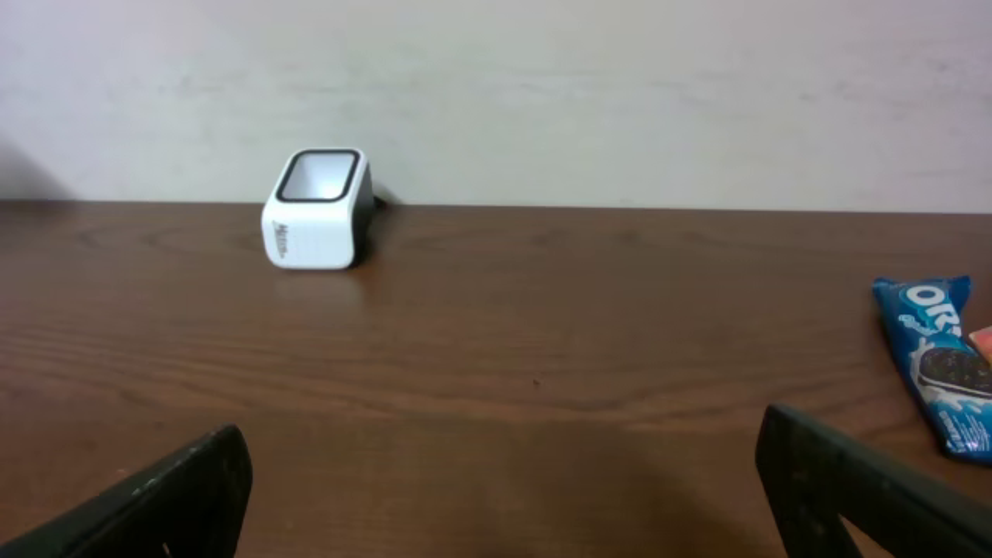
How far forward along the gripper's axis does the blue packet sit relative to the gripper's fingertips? 19.4 centimeters
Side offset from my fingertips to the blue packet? Right by 28.4 centimeters
